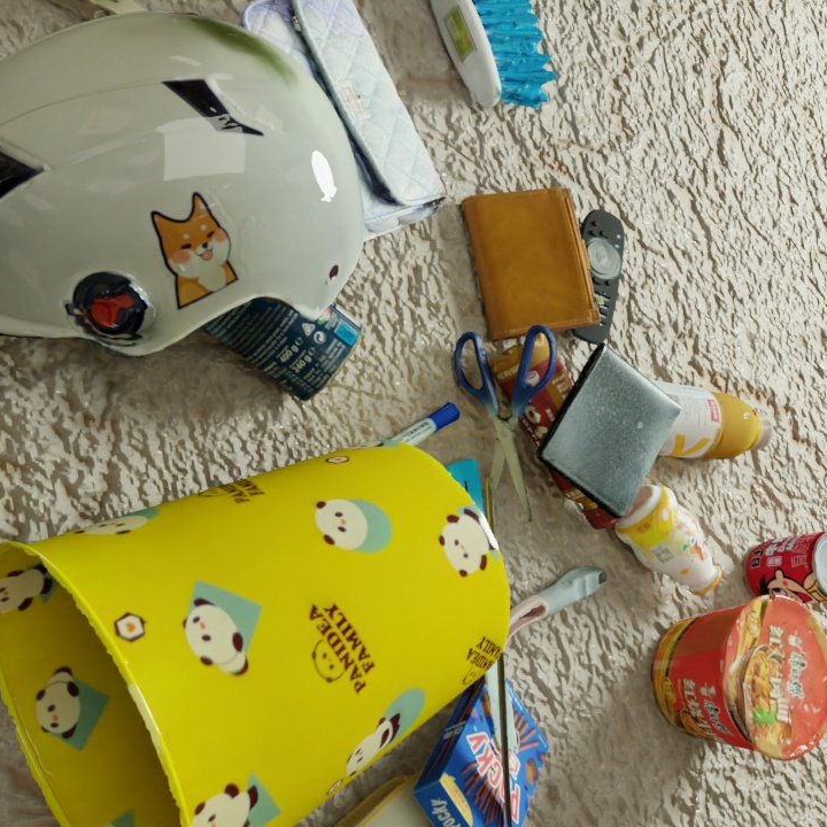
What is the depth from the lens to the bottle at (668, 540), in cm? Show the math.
Edges: (635, 499), (714, 587)
Physical size parallel to the image plane ≈ 10.7 cm
Size in pixels = √((714 − 635)² + (587 − 499)²) = 118 px
Focal length ≈ 1050 px
Distance = focal length × physical size ÷ size in pixels = 1050 × 10.7 ÷ 118 = 95.2 cm
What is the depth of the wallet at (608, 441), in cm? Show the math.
Edges: (642, 375), (578, 489)
Physical size parallel to the image plane ≈ 11.0 cm
Size in pixels = √((642 − 578)² + (489 − 375)²) = 131 px
Distance = focal length × physical size ÷ size in pixels = 1050 × 11.0 ÷ 131 = 88.2 cm
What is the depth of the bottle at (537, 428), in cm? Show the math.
Edges: (538, 332), (604, 529)
Physical size parallel to the image plane ≈ 17.9 cm
Size in pixels = √((604 − 538)² + (529 − 332)²) = 208 px
Distance = focal length × physical size ÷ size in pixels = 1050 × 17.9 ÷ 208 = 90.4 cm
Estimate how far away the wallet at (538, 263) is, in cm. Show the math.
Edges: (522, 190), (552, 330)
Physical size parallel to the image plane ≈ 12.7 cm
Size in pixels = √((552 − 522)² + (330 − 190)²) = 143 px
Distance = focal length × physical size ÷ size in pixels = 1050 × 12.7 ÷ 143 = 93.3 cm
